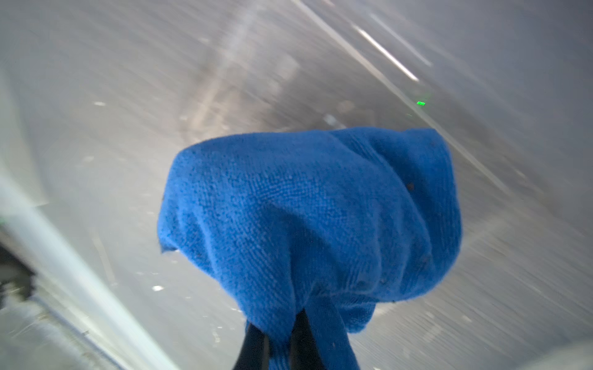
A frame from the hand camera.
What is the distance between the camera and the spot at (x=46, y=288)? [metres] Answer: 0.298 metres
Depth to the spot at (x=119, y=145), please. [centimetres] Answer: 18.5 centimetres
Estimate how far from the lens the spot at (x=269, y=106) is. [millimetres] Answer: 139 millimetres
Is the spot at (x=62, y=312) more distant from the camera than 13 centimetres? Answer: Yes
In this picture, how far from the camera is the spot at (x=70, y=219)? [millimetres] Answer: 236 millimetres
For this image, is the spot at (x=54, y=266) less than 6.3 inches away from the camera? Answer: No
